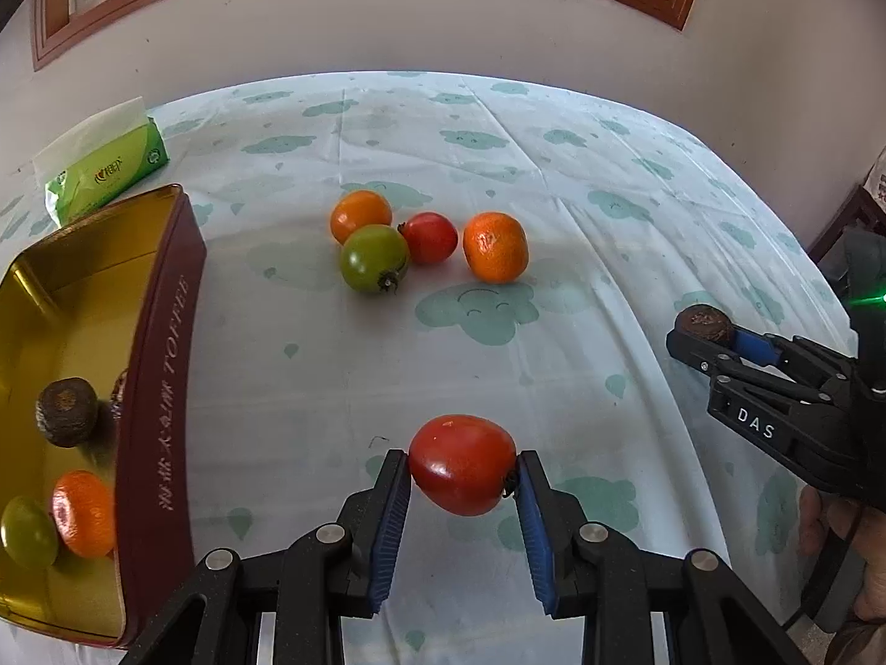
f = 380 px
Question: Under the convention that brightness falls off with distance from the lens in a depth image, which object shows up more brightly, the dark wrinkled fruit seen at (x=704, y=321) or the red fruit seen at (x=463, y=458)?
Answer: the red fruit

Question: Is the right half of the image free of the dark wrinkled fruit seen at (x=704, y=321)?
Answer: no

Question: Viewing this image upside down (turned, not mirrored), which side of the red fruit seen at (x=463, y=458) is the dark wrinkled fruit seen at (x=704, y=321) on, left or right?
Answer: left

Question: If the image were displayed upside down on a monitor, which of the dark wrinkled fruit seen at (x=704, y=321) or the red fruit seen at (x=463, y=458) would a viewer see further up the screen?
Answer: the red fruit

